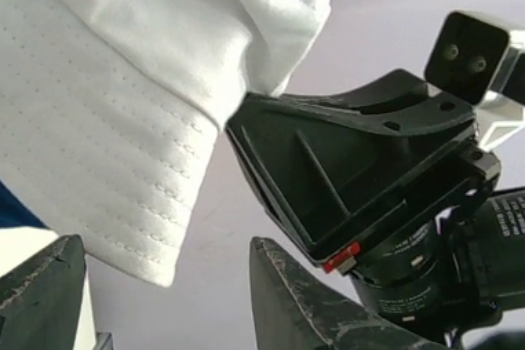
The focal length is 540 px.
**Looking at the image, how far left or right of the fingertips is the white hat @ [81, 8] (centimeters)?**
It comes to 2.4 cm to the left.

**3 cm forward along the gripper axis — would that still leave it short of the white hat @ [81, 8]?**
Yes.

